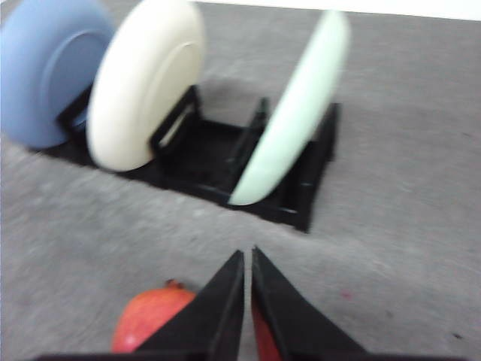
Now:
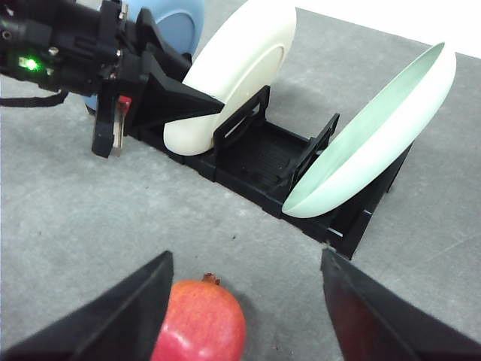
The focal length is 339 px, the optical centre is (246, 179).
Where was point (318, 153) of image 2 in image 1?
[256, 138]
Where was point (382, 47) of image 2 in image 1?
[306, 23]
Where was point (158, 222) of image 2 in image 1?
[117, 241]
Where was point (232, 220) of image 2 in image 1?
[189, 222]
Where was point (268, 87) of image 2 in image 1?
[193, 86]
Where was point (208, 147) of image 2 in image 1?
[149, 158]
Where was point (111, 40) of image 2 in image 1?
moved
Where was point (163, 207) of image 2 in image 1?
[119, 226]
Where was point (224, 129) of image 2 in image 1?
[158, 137]
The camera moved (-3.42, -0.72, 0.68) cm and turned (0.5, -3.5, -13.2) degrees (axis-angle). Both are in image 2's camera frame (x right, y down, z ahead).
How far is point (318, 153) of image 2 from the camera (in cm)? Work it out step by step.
In image 1: (256, 138)
Lens distortion: small
With the camera's turn undone = (256, 138) rotated by (-0.5, 3.5, 13.2) degrees = (285, 147)
Disparity in x = 285 - 318 = -33 px
Pixels from centre = 285 - 246 = 39 px
Depth = (focal length × move right - pixels from centre × move ahead) / disparity = (339 × (-3.42) - 39 × 0.68) / (-33) = (-1159.38 - 26.52) / (-33) = -1185.9 / (-33) = 35.9 cm
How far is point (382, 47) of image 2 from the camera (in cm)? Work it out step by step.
In image 1: (306, 23)
Lens distortion: small
With the camera's turn undone = (306, 23) rotated by (-0.5, 3.5, 13.2) degrees = (362, 44)
Disparity in x = 362 - 382 = -20 px
Pixels from centre = 362 - 246 = 116 px
Depth = (focal length × move right - pixels from centre × move ahead) / disparity = (339 × (-3.42) - 116 × 0.68) / (-20) = (-1159.38 - 78.88) / (-20) = -1238.26 / (-20) = 61.9 cm
